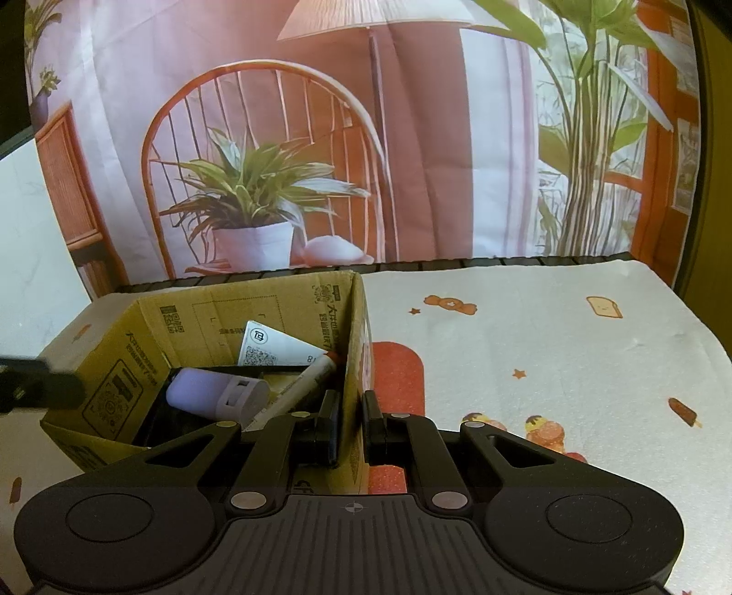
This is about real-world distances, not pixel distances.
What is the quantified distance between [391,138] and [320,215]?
0.502ft

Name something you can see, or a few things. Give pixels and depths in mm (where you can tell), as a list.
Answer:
- potted plant [251, 206]: 487 mm
- marker [316, 372]

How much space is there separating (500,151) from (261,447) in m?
0.449

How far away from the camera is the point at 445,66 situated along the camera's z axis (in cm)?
32.3

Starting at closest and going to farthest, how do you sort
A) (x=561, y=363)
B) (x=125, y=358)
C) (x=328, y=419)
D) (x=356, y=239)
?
(x=328, y=419) < (x=125, y=358) < (x=561, y=363) < (x=356, y=239)

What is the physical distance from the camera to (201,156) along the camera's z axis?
44.7 centimetres

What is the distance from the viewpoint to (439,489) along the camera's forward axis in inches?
2.31

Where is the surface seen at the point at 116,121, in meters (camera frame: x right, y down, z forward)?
(-0.399, -0.342, 0.415)

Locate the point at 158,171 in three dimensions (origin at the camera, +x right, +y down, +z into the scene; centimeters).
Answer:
(-31.5, -24.6, 46.9)

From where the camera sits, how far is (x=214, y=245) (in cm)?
54.1

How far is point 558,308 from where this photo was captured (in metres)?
0.340

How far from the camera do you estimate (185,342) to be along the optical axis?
0.265m

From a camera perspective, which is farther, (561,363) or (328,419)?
(561,363)

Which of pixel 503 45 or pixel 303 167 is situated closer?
pixel 503 45

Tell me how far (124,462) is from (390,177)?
1.456 ft

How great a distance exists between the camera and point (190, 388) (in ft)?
0.742

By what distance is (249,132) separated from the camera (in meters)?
0.417

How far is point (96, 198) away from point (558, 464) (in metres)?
0.757
